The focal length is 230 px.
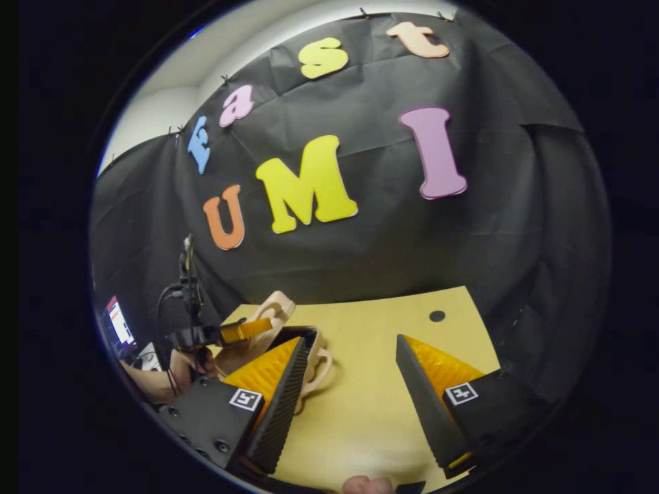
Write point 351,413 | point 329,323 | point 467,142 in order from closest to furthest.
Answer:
point 351,413 < point 467,142 < point 329,323

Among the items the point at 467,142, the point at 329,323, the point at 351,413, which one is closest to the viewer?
the point at 351,413

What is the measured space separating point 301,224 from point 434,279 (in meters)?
0.56

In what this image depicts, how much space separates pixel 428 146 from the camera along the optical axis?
0.61m

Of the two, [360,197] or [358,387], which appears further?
[360,197]

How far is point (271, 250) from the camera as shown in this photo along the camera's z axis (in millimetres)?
975

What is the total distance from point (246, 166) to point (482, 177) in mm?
925

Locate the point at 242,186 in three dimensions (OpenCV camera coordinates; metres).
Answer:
(-0.388, -0.312, 0.931)

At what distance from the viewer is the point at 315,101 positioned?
0.68 meters

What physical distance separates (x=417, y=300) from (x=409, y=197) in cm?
42.6

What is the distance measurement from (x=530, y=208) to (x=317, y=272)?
911 mm

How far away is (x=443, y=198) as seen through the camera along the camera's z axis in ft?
2.20

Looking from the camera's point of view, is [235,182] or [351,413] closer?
[351,413]

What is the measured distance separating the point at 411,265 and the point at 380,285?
154 mm

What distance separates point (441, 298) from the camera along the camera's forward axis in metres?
0.73

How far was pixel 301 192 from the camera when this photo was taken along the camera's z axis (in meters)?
0.83

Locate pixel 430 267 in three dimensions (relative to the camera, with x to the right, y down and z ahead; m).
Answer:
(0.370, 0.080, 0.766)

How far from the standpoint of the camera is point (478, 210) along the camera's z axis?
646 millimetres

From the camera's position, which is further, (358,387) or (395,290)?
(395,290)

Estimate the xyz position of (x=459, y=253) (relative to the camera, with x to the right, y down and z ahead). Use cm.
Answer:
(46.4, 1.6, 71.5)

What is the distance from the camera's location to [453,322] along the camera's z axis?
1.962ft

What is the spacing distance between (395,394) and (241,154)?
1.13 meters

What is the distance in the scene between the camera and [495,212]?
0.62 meters
